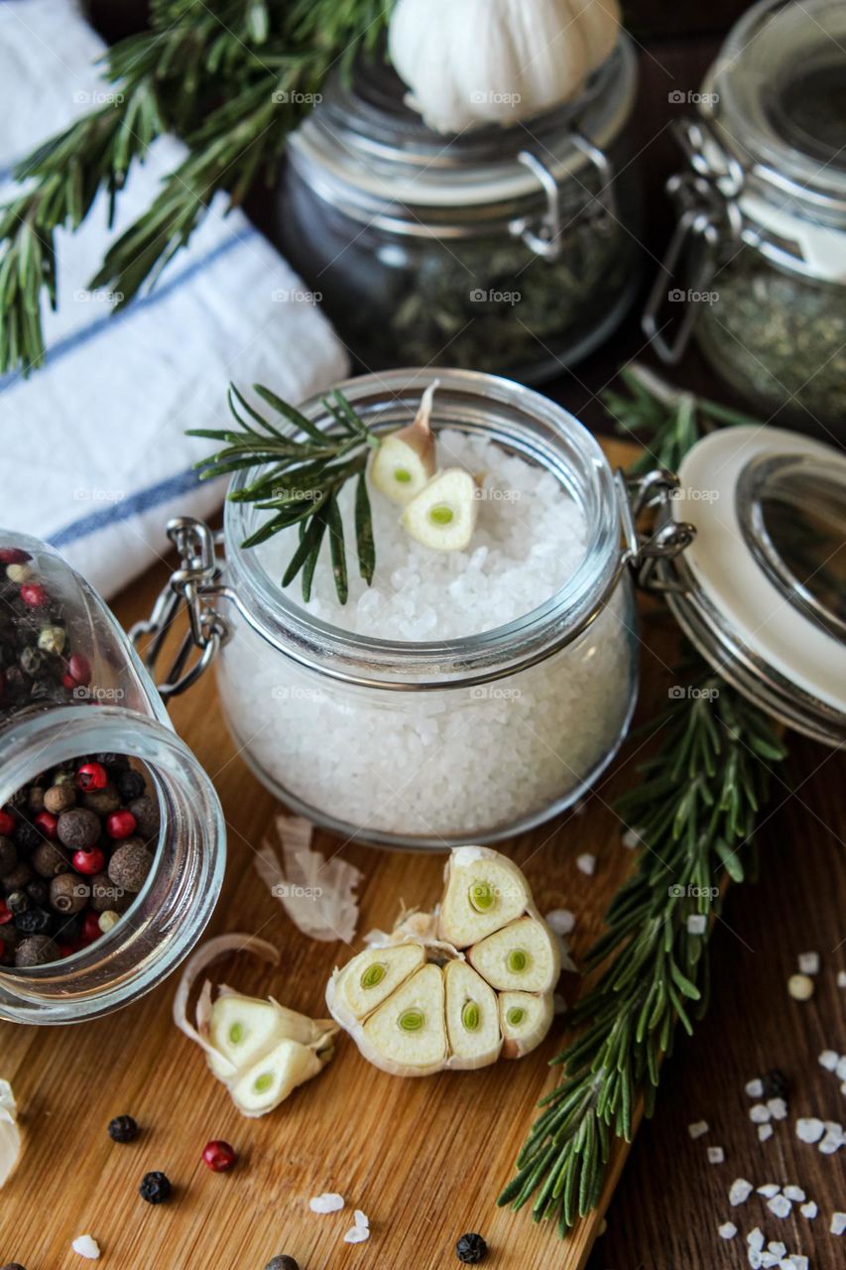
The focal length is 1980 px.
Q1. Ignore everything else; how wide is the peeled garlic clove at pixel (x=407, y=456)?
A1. 1.4 cm.

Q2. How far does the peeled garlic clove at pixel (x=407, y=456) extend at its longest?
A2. 3.0 cm.

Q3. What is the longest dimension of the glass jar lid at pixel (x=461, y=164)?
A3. 9.2 cm.

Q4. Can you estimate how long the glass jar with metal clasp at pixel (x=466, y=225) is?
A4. 10.1 cm.

